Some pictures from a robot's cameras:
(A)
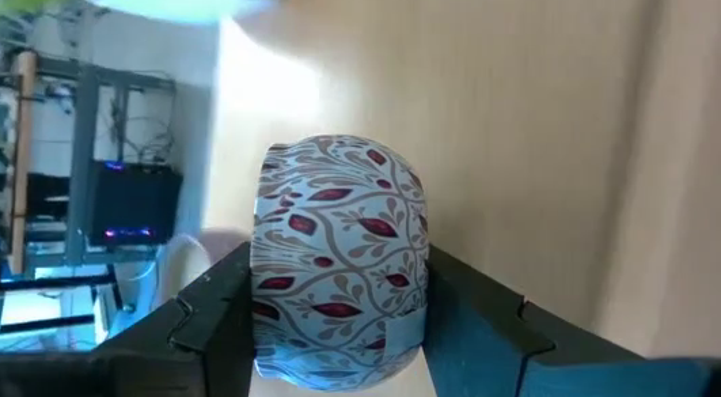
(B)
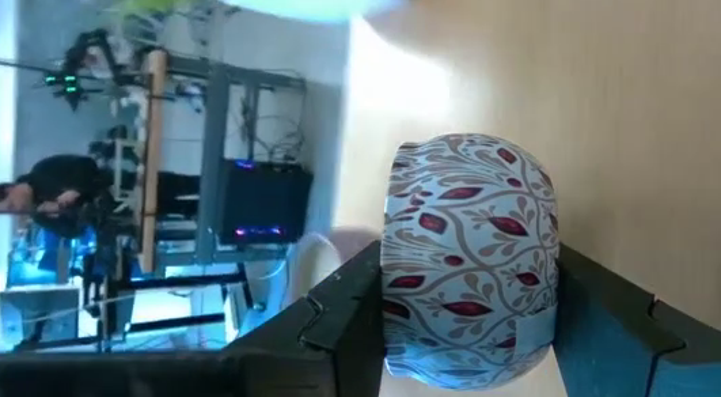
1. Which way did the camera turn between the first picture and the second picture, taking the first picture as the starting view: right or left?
Left
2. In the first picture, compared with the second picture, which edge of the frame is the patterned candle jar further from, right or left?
Right
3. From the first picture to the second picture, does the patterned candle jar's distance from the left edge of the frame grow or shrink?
Grow
